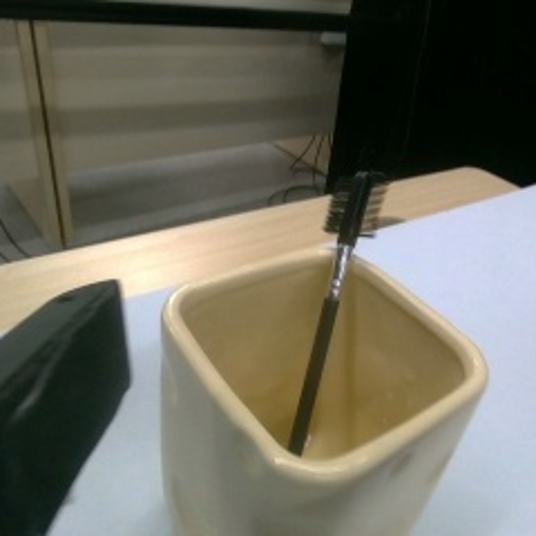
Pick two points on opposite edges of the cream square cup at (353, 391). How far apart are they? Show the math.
Physical size ≈ 9.5 cm
Opposite edges: (161, 391), (481, 391)
Size in pixels = 481 − 161 = 320 px
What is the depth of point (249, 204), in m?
1.863
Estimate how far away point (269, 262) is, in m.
0.173
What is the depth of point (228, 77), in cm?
149.0
